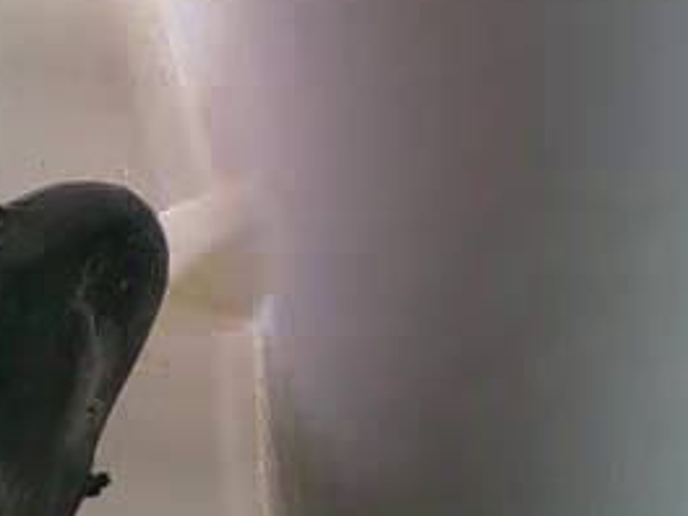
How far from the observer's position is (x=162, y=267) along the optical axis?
98 mm

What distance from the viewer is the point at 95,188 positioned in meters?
0.094

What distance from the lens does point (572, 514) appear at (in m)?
0.060

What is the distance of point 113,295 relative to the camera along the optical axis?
0.088m

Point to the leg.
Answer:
(587,22)

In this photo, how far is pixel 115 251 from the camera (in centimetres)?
8.9
